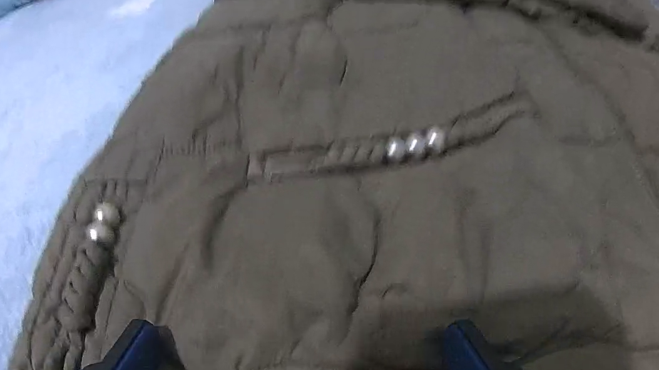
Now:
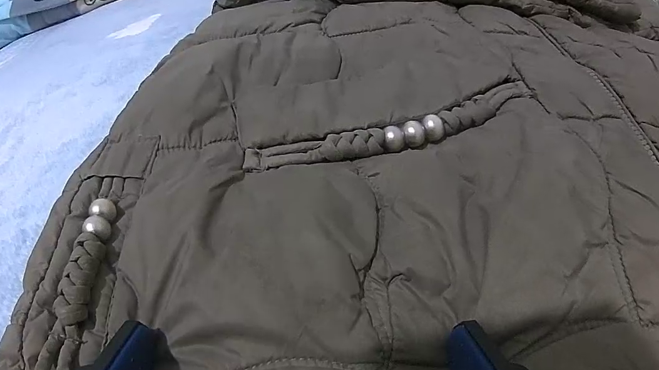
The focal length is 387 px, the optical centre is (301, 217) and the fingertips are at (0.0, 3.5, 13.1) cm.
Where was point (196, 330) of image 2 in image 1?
[198, 335]
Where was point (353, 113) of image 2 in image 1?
[356, 123]
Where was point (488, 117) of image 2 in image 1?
[490, 133]
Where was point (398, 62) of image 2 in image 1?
[403, 69]
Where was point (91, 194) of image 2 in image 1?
[94, 198]
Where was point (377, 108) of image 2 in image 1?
[381, 119]
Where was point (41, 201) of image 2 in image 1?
[45, 197]
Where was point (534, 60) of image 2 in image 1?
[539, 73]
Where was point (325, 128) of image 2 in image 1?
[328, 138]
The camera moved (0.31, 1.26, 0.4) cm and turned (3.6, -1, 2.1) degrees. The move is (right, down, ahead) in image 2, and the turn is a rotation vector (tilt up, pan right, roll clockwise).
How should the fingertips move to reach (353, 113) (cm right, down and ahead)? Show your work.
In image 1: (356, 123)
Lens distortion: small
Corrected for the turn = (356, 123) rotated by (-3.6, 1, -2.1) degrees = (359, 146)
Shift in y = 146 - 113 = 33 px
Pixels from centre = 146 - 217 = -71 px
Depth = (focal length * move down - pixels from centre * move ahead) / shift = (387 * 1.26 - (-71) * 0.4) / 33 = (487.62 - (-28.4)) / 33 = 516.02 / 33 = 15.6 cm
Right of the camera: about 2.2 cm
Down from the camera: about -4.4 cm
From the fingertips = (right, down, depth) - fingertips = (2.2, -4.4, 15.6) - (0.0, 3.5, 13.1) = (2.2, -7.9, 2.5) cm
Would closing now pinch that exact spot? no
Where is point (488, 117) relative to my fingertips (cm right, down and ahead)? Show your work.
In image 1: (490, 133)
Lens distortion: large, but it has little effect on this depth
Corrected for the turn = (490, 133) rotated by (-3.6, 1, -2.1) degrees = (493, 151)
Shift in y = 151 - 117 = 34 px
Pixels from centre = 151 - 217 = -66 px
Depth = (focal length * move down - pixels from centre * move ahead) / shift = (387 * 1.26 - (-66) * 0.4) / 34 = (487.62 - (-26.4)) / 34 = 514.02 / 34 = 15.1 cm
Right of the camera: about 8.2 cm
Down from the camera: about -4.4 cm
From the fingertips = (right, down, depth) - fingertips = (8.2, -4.4, 15.1) - (0.0, 3.5, 13.1) = (8.2, -7.9, 2.0) cm
Would closing now pinch that exact spot? no
